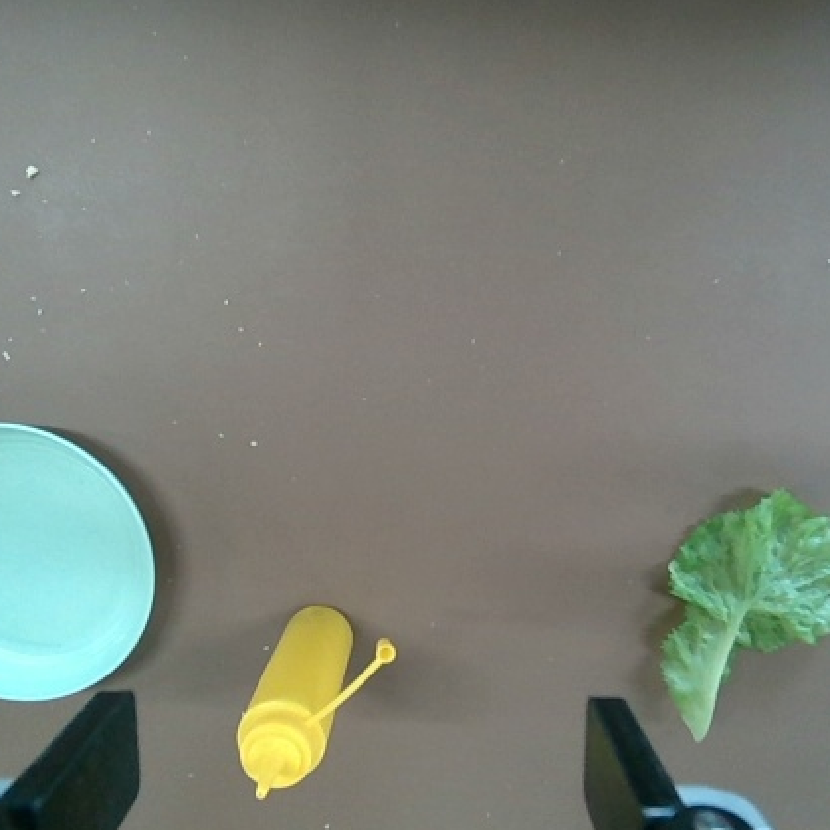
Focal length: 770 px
If crop_x is updated from the lettuce's center x to the yellow squeeze bottle at (284, 729)'s center x, does the crop move toward the left or right?
Left.
If you swept your eyes down from the top edge of the picture, which of the yellow squeeze bottle at (284, 729) or the lettuce would you come to first?
The lettuce.
Does nudging the lettuce on its left side, as the camera sees it, move it farther or closer, relative to the yellow squeeze bottle at (284, 729)?
Farther.
